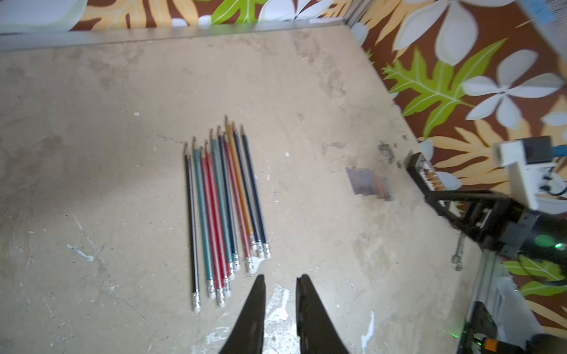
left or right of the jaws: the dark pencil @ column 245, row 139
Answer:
Left.
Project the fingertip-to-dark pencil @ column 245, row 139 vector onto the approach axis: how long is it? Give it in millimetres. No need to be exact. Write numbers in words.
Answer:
Two hundred thirty millimetres.
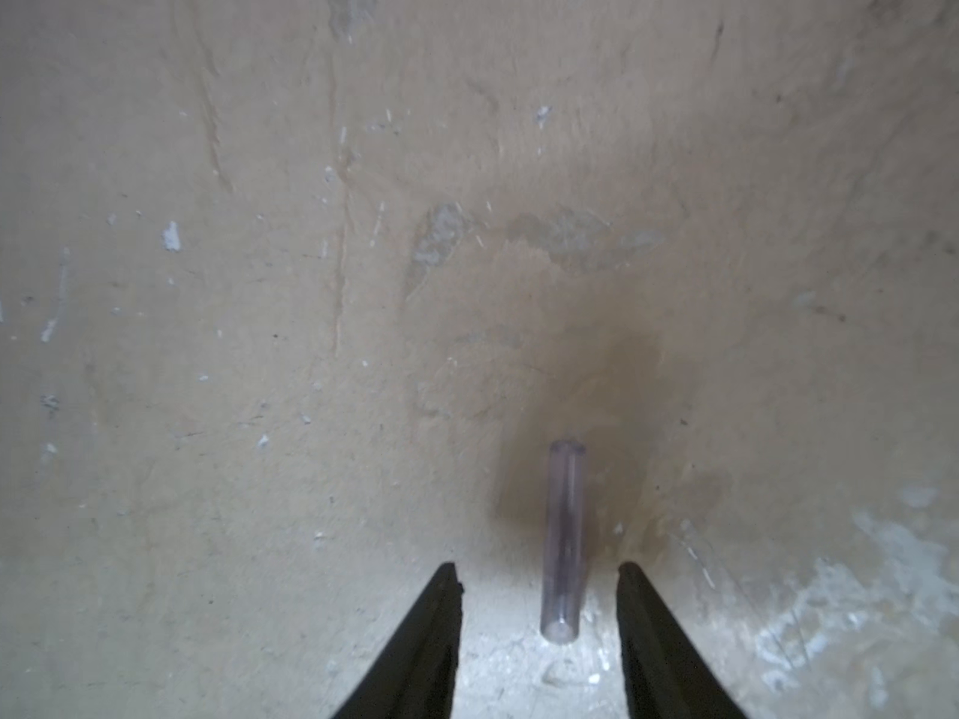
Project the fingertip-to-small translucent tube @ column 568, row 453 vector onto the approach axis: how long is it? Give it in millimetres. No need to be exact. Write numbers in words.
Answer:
Twenty-five millimetres.
